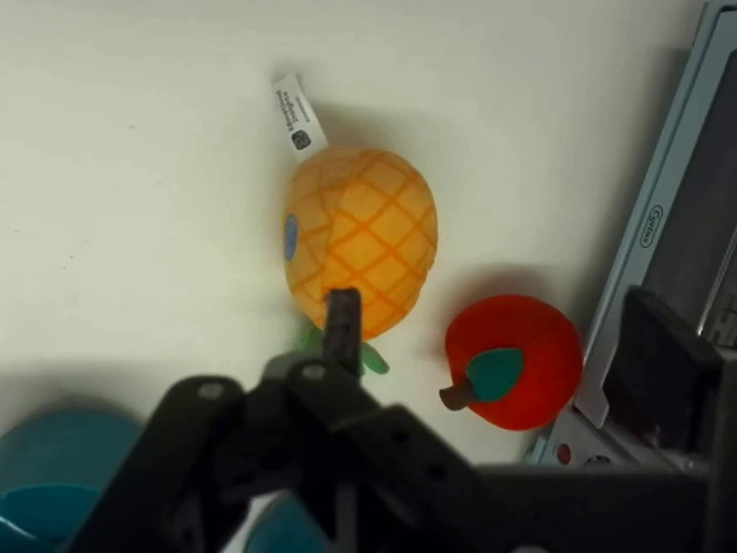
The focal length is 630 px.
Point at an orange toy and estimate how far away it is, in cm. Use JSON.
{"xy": [368, 225], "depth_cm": 26.0}
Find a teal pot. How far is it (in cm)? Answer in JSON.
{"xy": [54, 453], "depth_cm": 31.8}
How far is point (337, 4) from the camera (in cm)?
33.6
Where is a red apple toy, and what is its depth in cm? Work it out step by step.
Location: (509, 358)
Edge pixels: (447, 356), (581, 368)
Apparent size = sqrt((581 - 447)^2 + (368 - 356)^2) = 135 px
Physical size ≈ 7.4 cm
Distance from the camera = focal length * physical size / apparent size = 630 * 7.4 / 135 = 34.5 cm
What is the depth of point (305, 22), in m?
0.334
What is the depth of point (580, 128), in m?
0.388
